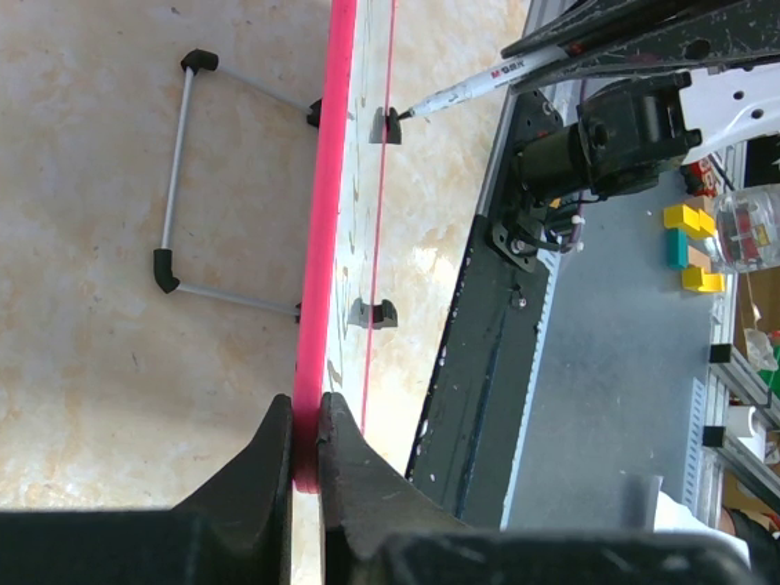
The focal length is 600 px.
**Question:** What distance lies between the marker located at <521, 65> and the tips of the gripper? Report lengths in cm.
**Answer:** 20.9 centimetres

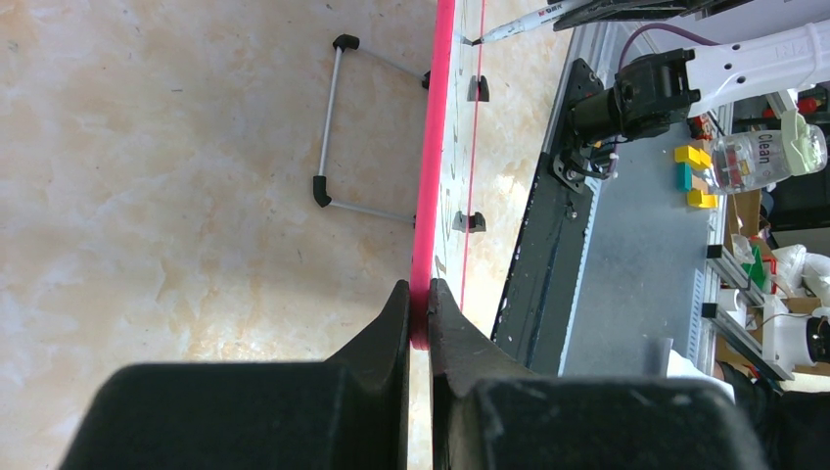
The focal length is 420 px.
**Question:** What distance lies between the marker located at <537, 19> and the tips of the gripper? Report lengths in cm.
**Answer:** 22.0 centimetres

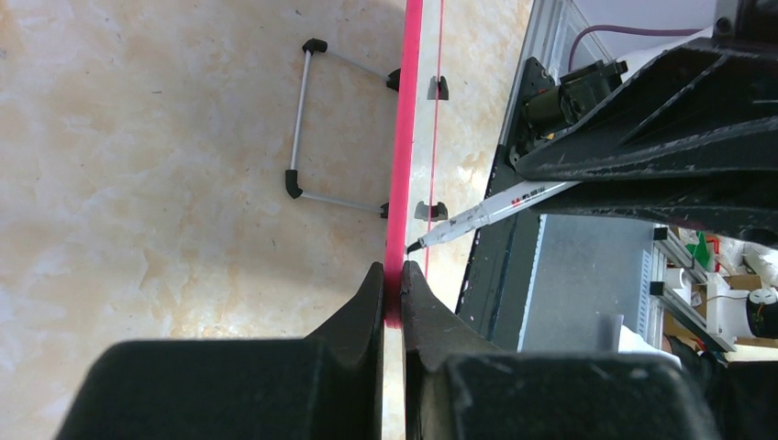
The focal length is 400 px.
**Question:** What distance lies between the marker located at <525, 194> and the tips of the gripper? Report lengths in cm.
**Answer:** 6.0 centimetres

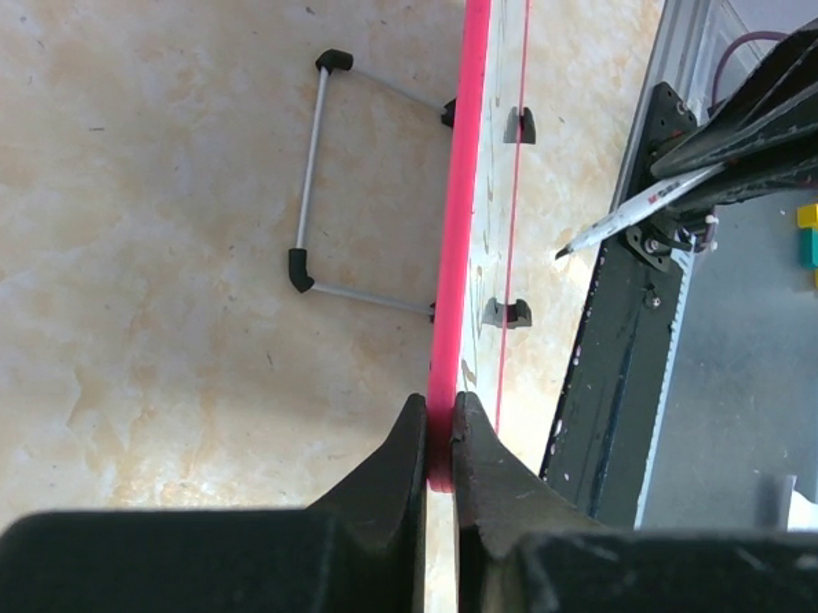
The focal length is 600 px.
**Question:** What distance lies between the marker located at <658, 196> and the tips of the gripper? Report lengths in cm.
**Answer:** 16.3 centimetres

